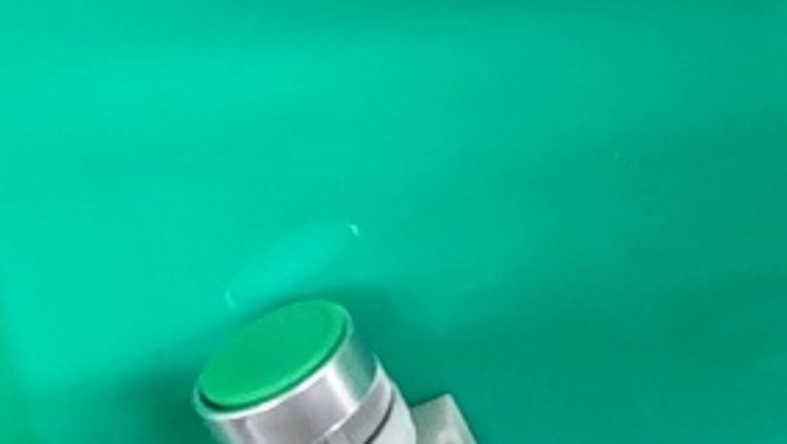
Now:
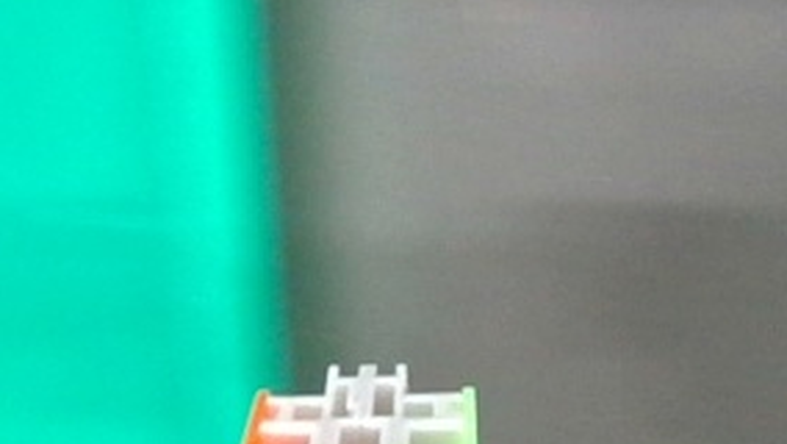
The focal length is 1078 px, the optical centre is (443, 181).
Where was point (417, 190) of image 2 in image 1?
out of view
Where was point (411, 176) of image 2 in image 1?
out of view
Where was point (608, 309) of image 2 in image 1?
out of view
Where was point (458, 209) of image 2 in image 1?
out of view
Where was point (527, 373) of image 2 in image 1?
out of view
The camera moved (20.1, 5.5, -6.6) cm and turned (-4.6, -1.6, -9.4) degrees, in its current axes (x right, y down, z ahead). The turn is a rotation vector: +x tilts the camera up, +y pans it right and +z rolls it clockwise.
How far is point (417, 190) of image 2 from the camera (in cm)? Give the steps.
In image 1: out of view, so can't triangulate
Estimated depth ≈ 25.4 cm
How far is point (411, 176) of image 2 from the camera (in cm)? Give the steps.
In image 1: out of view, so can't triangulate
Estimated depth ≈ 25.2 cm
